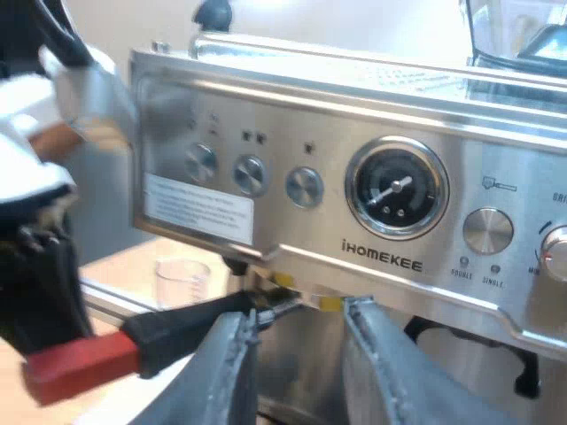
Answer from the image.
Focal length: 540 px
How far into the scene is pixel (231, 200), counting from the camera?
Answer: 28.1 centimeters
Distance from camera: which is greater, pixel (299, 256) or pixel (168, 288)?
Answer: pixel (168, 288)
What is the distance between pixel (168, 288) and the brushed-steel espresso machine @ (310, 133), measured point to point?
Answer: 31.3 centimeters
